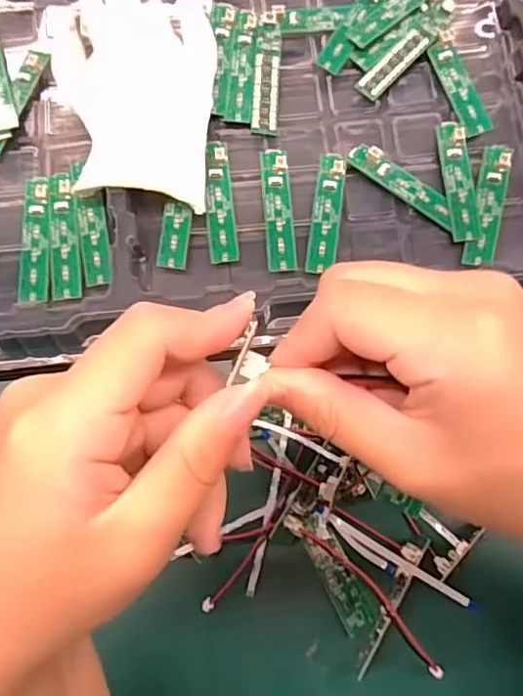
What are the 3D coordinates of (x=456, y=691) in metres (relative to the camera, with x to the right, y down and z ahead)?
(0.113, 0.199, 0.321)

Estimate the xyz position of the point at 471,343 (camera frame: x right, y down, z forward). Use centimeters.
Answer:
(5.1, -0.1, 13.5)

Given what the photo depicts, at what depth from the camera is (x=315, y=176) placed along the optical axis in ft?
1.195

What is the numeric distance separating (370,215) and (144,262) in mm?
147

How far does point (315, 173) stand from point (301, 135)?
0.032 meters

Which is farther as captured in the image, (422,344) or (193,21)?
(193,21)

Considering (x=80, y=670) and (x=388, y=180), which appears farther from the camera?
(x=388, y=180)

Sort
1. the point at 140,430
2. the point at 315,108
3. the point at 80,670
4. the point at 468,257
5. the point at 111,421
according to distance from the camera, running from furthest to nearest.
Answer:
the point at 315,108, the point at 468,257, the point at 80,670, the point at 140,430, the point at 111,421

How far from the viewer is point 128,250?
32.9 cm

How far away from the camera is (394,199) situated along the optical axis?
360mm

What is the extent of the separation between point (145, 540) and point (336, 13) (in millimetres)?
382

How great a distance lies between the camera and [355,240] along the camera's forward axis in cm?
35.9

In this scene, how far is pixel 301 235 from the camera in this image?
0.353 m

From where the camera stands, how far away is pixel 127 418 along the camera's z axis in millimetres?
143

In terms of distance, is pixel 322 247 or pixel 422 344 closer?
pixel 422 344

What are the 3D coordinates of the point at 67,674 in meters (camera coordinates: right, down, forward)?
(-0.065, 0.110, 0.187)

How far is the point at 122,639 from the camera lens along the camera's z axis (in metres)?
0.329

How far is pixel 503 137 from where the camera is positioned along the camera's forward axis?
37.4 centimetres

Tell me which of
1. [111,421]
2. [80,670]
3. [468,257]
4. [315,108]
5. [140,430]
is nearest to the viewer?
[111,421]

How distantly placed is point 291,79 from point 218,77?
0.050m

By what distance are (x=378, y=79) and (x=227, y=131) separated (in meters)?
0.108

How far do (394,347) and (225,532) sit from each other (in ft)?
0.706

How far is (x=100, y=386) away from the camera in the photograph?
137 millimetres
